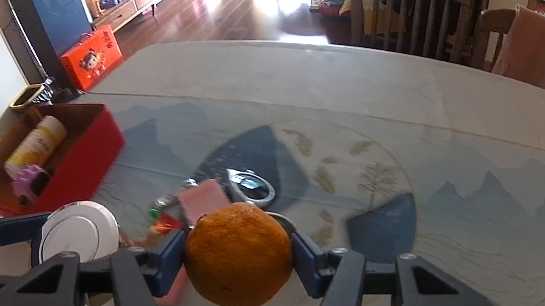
Input: To increase the gap between the purple toy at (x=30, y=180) and the orange at (x=237, y=251) by moving only the purple toy, do I sweep it right or left in the image?
Output: left
Input: Suppose the purple toy and the orange at (x=237, y=251) trade spots. Would the purple toy then be the one farther left in the image?
Output: no
Input: If the red box at (x=80, y=163) were dragged vertically to the bottom of the photo, would the bottom-left quarter contain it?
Output: yes
Input: Turn the image upside down: which of the orange at (x=237, y=251) or the purple toy would now appear higher?
Output: the orange
